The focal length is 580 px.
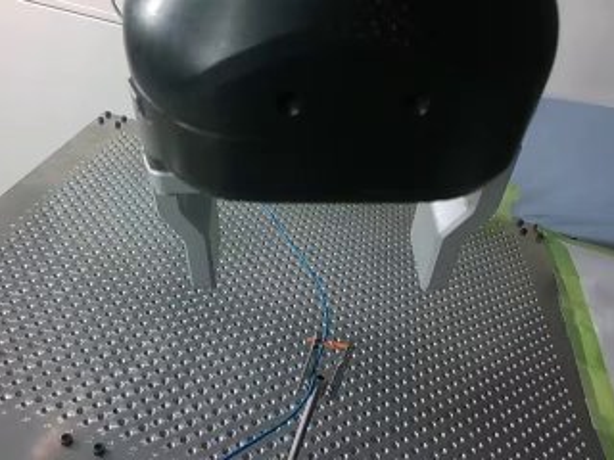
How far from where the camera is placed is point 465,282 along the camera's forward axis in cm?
86.4

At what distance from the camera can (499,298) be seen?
2.798 feet

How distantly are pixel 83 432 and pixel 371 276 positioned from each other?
17.36 inches

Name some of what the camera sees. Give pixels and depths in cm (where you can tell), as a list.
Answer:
- thin blue cable (298, 252)
- slim metal post (306, 422): 49.4 cm

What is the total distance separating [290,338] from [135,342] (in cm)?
17.7

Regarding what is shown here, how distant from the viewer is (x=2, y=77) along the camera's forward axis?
61.08 inches

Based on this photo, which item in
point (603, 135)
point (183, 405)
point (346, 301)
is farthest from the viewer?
point (603, 135)

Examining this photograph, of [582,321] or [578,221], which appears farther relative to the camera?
[578,221]

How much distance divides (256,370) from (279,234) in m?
0.28

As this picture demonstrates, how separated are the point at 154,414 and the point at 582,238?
0.85 metres

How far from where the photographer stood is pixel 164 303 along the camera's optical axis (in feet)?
2.22

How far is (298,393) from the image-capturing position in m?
0.61

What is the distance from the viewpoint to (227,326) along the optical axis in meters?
0.67

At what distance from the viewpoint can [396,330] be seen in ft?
2.41

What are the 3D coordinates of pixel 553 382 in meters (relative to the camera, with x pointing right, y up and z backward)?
(0.299, -0.186, -0.724)

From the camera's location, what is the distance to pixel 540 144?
4.278 ft

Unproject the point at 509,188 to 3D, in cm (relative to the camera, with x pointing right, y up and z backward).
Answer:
(39.5, 8.0, -117.0)

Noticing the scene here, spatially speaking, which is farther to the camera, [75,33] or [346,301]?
[75,33]
